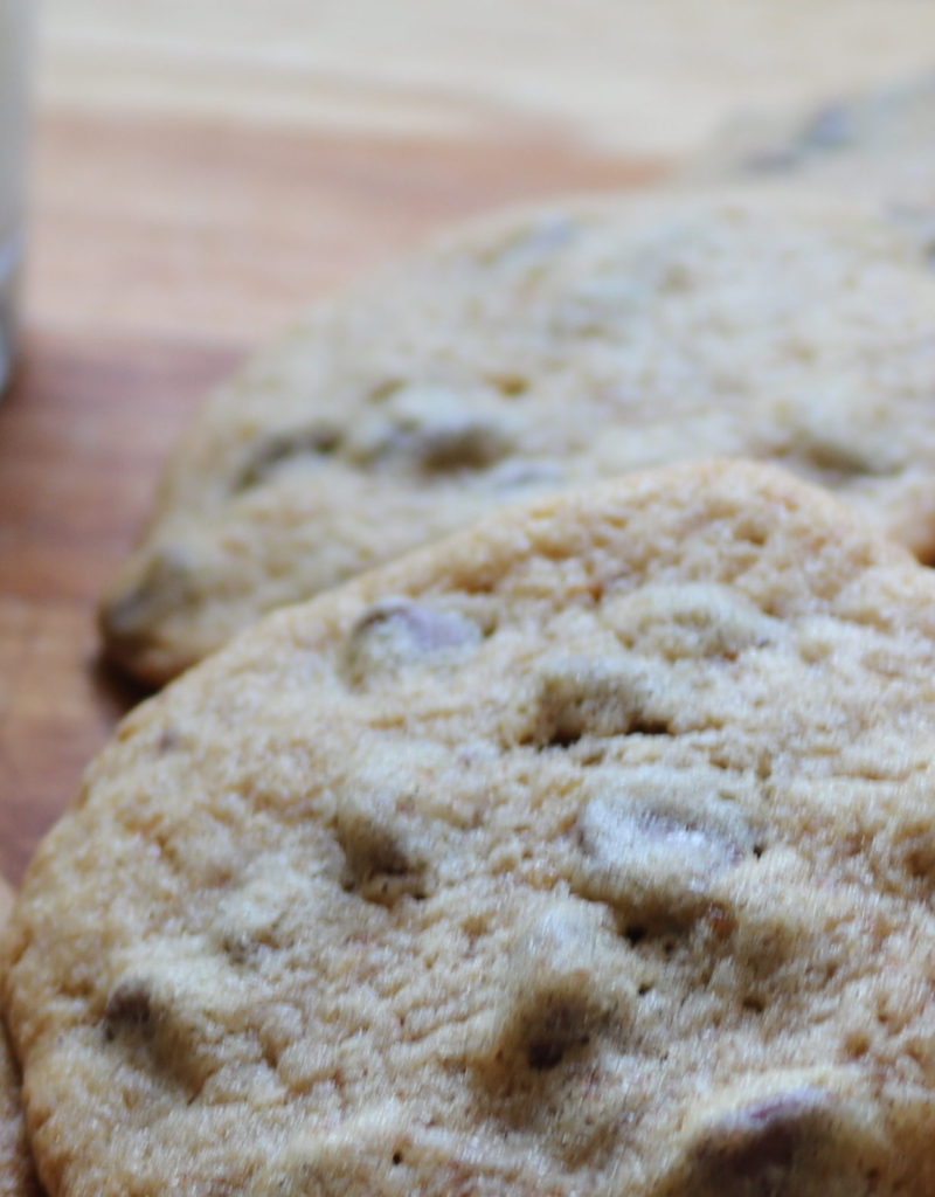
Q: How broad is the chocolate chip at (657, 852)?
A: ~1 centimetre
